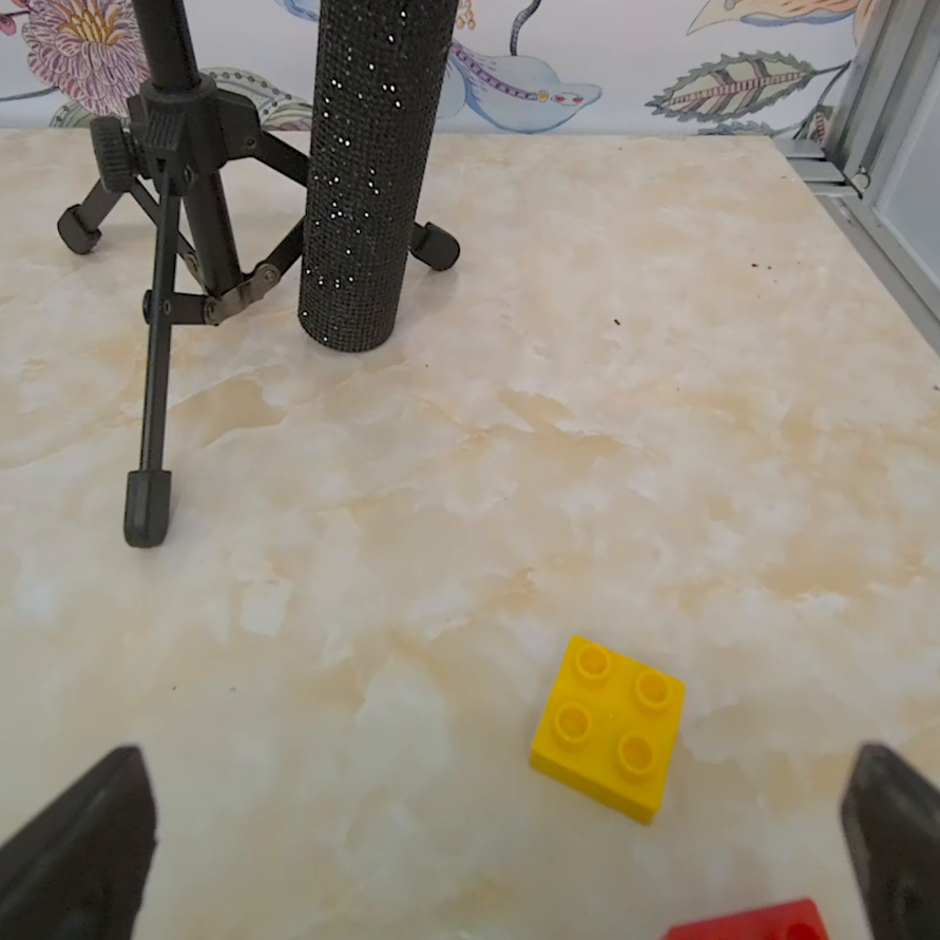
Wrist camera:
**Question:** How wide is the yellow brick where the fingers would close on it? Answer in centimeters. No need to be exact.
**Answer:** roughly 3 centimetres

